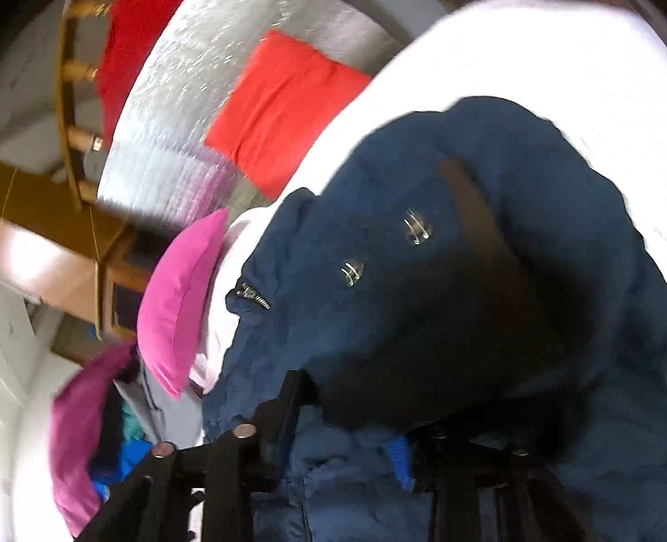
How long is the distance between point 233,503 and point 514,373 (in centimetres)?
8.6

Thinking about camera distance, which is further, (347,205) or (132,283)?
(132,283)

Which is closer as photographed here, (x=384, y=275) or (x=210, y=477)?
(x=210, y=477)

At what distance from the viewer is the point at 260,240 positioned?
313 mm

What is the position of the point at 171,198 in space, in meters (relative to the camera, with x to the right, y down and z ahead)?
(-0.561, -0.268, 0.831)

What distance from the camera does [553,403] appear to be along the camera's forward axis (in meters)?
0.063

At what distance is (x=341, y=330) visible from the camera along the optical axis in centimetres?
13.5

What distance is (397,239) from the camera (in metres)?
0.130

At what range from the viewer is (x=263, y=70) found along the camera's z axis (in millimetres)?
568

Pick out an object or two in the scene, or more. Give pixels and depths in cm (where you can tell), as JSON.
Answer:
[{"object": "navy jacket", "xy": [446, 257], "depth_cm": 10.2}, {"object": "silver quilted mat", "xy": [174, 121], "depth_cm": 66.2}, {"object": "wooden chair", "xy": [81, 139]}]

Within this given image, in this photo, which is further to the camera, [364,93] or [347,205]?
[364,93]

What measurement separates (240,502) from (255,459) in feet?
0.066

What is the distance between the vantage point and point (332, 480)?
12.9 centimetres

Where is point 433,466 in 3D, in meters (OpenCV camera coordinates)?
(0.027, 0.051, 0.057)

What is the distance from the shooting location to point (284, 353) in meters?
0.173

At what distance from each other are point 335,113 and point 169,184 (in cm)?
61.6

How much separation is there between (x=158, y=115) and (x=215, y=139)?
22.2 cm

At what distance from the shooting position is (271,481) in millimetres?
58
